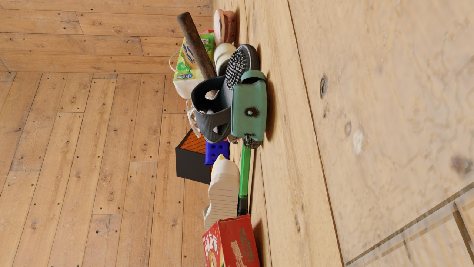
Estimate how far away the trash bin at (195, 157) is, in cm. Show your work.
Opposite edges: (191, 129), (194, 181)
True span across the view ≈ 20.3 cm
Span in pixels = √((194 − 191)² + (181 − 129)²) = 52 px
Focal length ≈ 340 px
Depth = focal length × true span ÷ span in pixels = 340 × 20.3 ÷ 52 = 132.7 cm
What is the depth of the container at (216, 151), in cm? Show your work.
Opposite edges: (206, 141), (206, 165)
True span across the view ≈ 8.5 cm
Span in pixels = 165 − 141 = 24 px
Depth = focal length × true span ÷ span in pixels = 340 × 8.5 ÷ 24 = 120.4 cm
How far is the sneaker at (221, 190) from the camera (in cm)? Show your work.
Opposite edges: (217, 158), (207, 230)
True span across the view ≈ 18.4 cm
Span in pixels = √((217 − 207)² + (230 − 158)²) = 73 px
Depth = focal length × true span ÷ span in pixels = 340 × 18.4 ÷ 73 = 85.7 cm
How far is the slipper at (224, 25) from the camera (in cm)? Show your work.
Opposite edges: (218, 8), (218, 45)
True span across the view ≈ 10.6 cm
Span in pixels = 45 − 8 = 37 px
Depth = focal length × true span ÷ span in pixels = 340 × 10.6 ÷ 37 = 97.4 cm
